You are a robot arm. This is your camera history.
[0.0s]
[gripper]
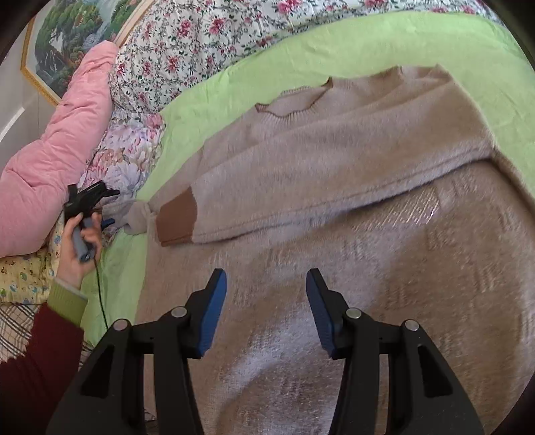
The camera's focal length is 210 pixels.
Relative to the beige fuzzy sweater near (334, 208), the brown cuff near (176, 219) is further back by 0.104 m.
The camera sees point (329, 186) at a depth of 0.167 m.
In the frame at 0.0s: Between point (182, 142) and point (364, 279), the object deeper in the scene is point (182, 142).
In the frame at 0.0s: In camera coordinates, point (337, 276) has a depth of 0.137 m.
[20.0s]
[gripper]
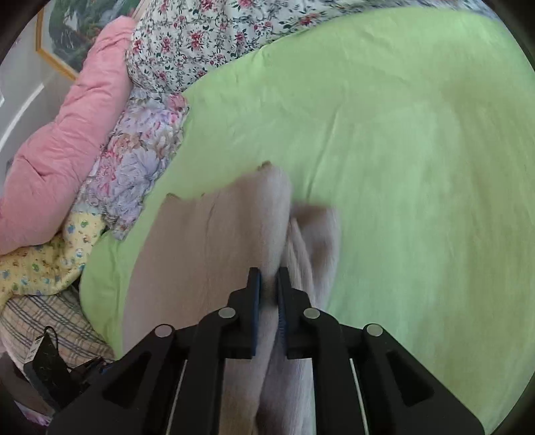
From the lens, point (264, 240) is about 0.133 m away.
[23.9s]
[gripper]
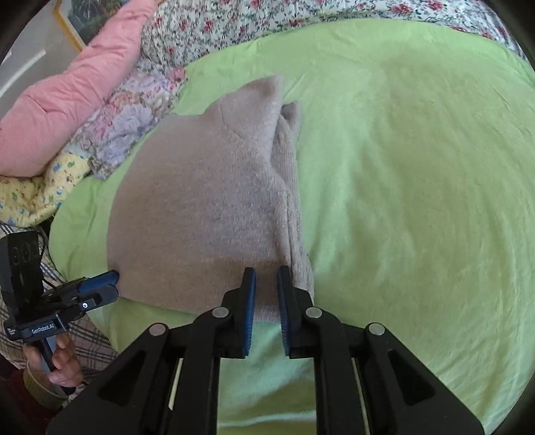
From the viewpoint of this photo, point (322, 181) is 0.166 m away.
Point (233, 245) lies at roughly 0.132 m from the camera.
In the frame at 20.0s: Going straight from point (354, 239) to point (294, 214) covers 0.055 m.
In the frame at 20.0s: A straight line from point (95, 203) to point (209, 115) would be 0.416 m long.
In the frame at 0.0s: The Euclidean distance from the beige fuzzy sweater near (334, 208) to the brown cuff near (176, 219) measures 0.202 m.
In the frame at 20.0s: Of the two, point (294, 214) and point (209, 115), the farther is point (209, 115).
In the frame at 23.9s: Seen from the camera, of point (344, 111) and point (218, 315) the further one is point (344, 111).
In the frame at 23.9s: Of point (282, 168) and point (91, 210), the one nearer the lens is point (282, 168).
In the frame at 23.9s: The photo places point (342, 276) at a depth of 0.114 m.
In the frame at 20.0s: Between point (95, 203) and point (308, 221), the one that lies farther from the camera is point (95, 203).
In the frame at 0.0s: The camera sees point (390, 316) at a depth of 0.102 m.
